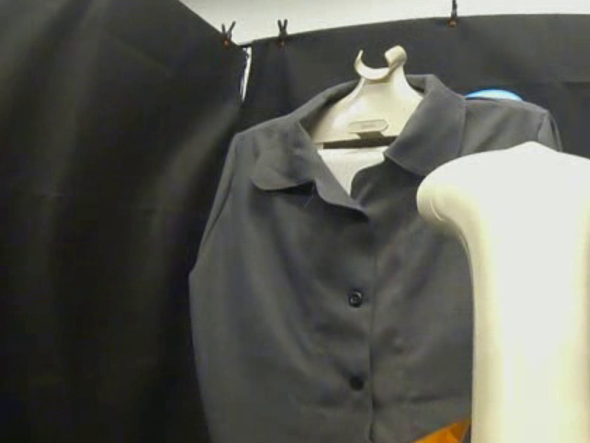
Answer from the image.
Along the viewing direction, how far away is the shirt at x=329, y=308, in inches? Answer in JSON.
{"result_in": 19.1}
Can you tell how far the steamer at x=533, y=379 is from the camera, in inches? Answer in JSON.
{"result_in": 3.9}
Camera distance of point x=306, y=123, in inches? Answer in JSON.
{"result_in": 22.5}
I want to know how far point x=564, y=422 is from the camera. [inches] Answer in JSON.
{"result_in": 3.5}
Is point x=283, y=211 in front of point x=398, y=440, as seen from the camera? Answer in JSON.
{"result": false}
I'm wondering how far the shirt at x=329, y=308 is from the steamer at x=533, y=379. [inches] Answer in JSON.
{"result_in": 15.4}
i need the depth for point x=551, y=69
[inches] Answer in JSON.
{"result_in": 41.0}
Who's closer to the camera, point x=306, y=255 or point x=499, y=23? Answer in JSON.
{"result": "point x=306, y=255"}
